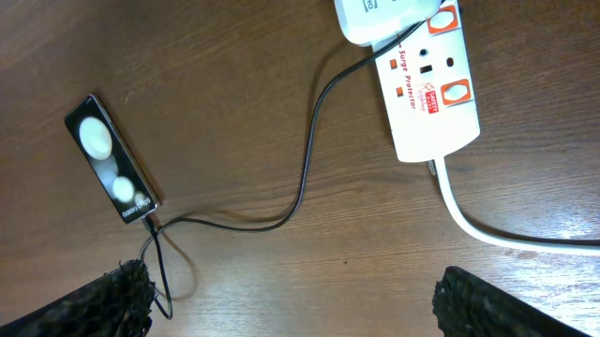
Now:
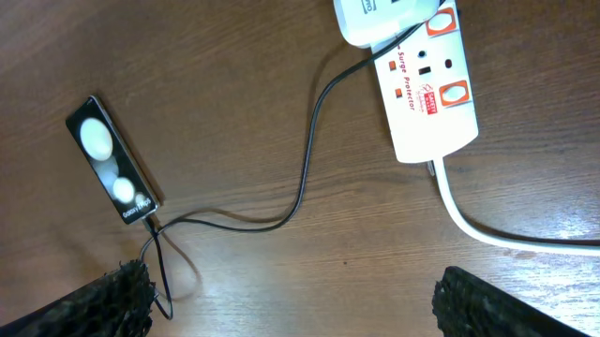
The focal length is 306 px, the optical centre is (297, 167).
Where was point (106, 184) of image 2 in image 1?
[105, 184]
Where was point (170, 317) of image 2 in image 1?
[169, 317]
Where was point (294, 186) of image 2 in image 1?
[294, 186]
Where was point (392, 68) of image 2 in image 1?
[393, 67]
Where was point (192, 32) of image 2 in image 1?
[191, 30]
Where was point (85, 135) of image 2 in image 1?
[84, 134]
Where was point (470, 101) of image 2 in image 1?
[471, 100]
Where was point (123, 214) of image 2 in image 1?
[122, 214]
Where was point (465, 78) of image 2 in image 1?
[467, 76]
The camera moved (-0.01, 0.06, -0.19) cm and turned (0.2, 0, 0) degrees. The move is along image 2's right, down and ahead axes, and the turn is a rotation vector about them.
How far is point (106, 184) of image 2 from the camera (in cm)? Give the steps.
In image 1: (105, 184)
Lens distortion: small
Corrected for the turn = (105, 184) rotated by (-0.2, 0, 0) degrees = (105, 185)
Shift in x = 105 - 106 = -1 px, too small to triangulate
Depth by eye ≈ 41.0 cm
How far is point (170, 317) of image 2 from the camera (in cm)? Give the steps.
In image 1: (169, 317)
Lens distortion: small
Corrected for the turn = (169, 317) rotated by (-0.2, 0, 0) degrees = (169, 318)
Shift in x = 169 - 170 = -1 px, too small to triangulate
Depth by eye ≈ 44.8 cm
